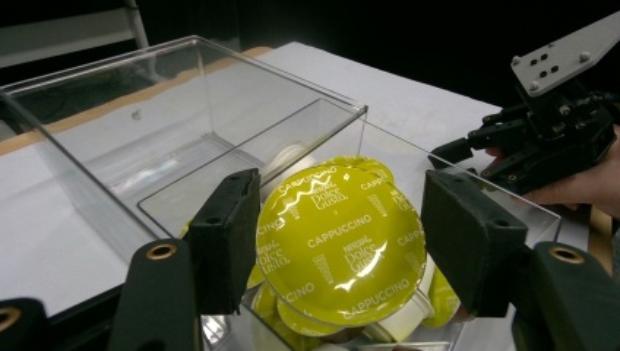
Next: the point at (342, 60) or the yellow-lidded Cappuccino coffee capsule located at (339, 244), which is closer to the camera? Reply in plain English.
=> Of the point at (342, 60) and the yellow-lidded Cappuccino coffee capsule located at (339, 244), the camera is closer to the yellow-lidded Cappuccino coffee capsule located at (339, 244).
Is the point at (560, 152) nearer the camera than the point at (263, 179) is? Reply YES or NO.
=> NO
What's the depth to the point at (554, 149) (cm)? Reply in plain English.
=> The point at (554, 149) has a depth from the camera of 25.3 centimeters.
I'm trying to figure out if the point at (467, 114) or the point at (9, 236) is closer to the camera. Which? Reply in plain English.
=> Comparing the point at (467, 114) with the point at (9, 236), the nearer to the camera is the point at (9, 236).
